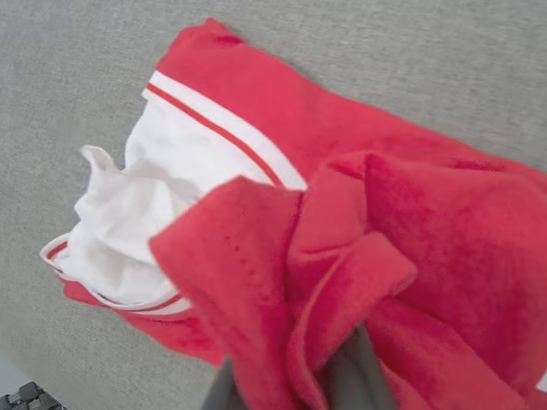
Query: Can you tell me whether the point at (102, 130) or the point at (206, 177) is closer to the camera?
Result: The point at (206, 177).
Query: Distance from camera to the point at (140, 113) minus distance to the point at (164, 104): what is it? A rough figure will do.
Result: Around 0.05 meters.
Query: Estimate how far the point at (206, 177) lies from the point at (380, 2) in the physical scene. A rough figure will do.
Result: Around 0.13 meters.
Query: Compute the depth of the point at (355, 33) in camera coordinates. A rough figure will do.
Result: Around 0.21 meters.
Query: Estimate depth: the point at (10, 84). A rough figure will do.
Result: Around 0.32 meters.
